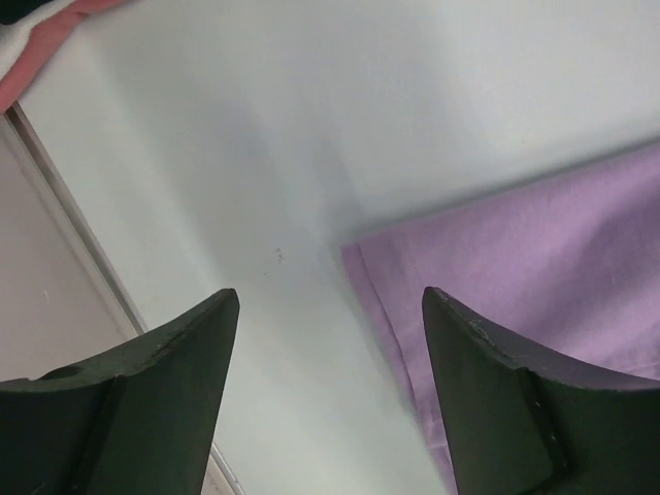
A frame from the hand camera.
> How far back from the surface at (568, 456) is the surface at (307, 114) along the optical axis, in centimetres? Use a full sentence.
Seen from the camera, the surface at (307, 114) lies further off than the surface at (568, 456) by about 11.9 cm.
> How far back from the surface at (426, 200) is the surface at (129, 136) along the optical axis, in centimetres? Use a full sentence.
Seen from the camera, the surface at (129, 136) lies further off than the surface at (426, 200) by about 3.0 cm.
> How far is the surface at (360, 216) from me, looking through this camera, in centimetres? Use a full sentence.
The distance from the camera to the surface at (360, 216) is 18.8 cm.
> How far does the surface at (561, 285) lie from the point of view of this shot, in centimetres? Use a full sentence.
The image puts the surface at (561, 285) at a depth of 17.4 cm.
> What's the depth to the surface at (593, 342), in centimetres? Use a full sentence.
Measured from the camera, the surface at (593, 342) is 17.7 cm away.
